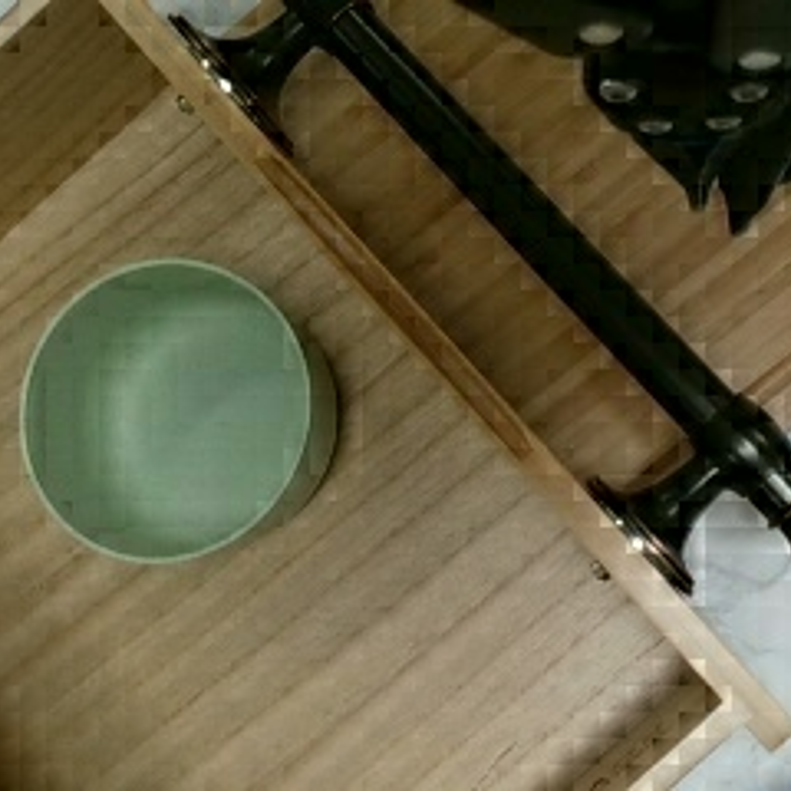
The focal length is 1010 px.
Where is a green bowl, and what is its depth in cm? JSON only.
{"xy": [176, 407], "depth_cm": 42.6}
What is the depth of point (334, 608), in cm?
41.7
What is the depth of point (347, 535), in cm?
41.9
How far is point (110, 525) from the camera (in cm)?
39.5
